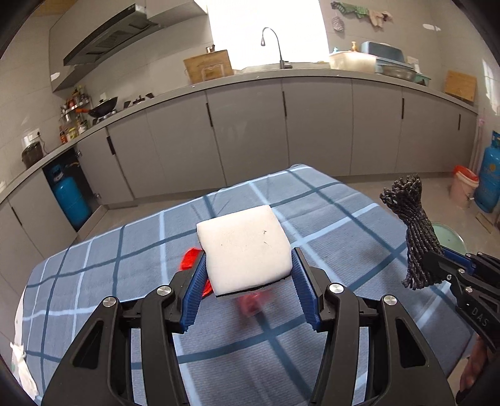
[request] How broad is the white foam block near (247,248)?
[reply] about 2.1 in
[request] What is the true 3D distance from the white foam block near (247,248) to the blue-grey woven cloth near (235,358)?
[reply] about 5.5 in
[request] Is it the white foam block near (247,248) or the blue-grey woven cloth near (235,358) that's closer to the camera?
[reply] the white foam block
